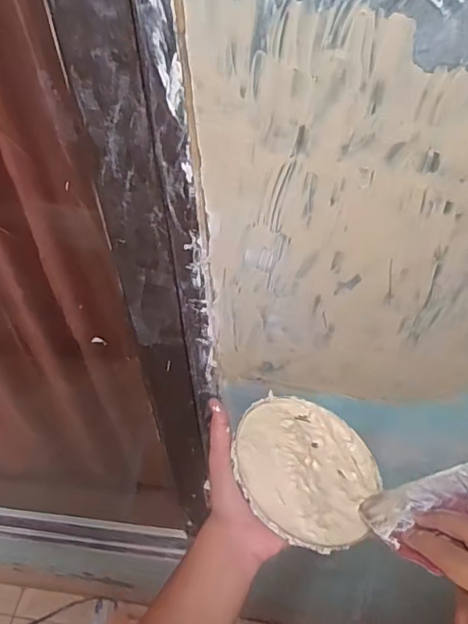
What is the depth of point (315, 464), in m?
0.457
